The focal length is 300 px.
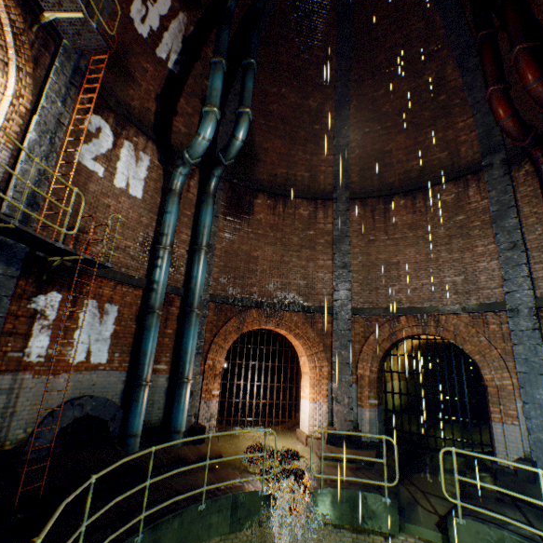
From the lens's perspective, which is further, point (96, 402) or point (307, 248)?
point (307, 248)

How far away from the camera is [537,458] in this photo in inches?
302

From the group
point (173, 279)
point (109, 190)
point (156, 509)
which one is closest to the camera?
point (156, 509)

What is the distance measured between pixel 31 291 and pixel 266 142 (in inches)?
407

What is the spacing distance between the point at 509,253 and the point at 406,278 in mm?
3149

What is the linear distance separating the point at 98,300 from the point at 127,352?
171 centimetres

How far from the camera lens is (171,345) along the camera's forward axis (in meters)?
9.59

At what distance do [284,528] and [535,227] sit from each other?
10.7m

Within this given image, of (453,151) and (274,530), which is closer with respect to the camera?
(274,530)

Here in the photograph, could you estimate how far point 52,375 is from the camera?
694 cm

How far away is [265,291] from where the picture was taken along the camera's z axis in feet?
38.2

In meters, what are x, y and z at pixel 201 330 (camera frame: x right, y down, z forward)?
(-2.36, 1.98, 10.08)

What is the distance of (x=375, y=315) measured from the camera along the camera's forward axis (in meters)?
11.2

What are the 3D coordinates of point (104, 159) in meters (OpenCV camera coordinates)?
(-4.76, -3.19, 8.52)

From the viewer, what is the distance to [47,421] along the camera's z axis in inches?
261

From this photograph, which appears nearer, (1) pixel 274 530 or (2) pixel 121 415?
(1) pixel 274 530

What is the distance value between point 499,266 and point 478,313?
1611 millimetres

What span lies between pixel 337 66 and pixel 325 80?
0.68 metres

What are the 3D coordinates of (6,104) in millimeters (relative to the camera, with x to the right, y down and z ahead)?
(-5306, -3332, 5960)

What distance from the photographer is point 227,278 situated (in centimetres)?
1122

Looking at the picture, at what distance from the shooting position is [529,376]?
321 inches

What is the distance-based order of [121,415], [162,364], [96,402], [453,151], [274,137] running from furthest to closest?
[274,137] > [453,151] > [162,364] > [121,415] > [96,402]

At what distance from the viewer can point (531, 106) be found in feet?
31.3
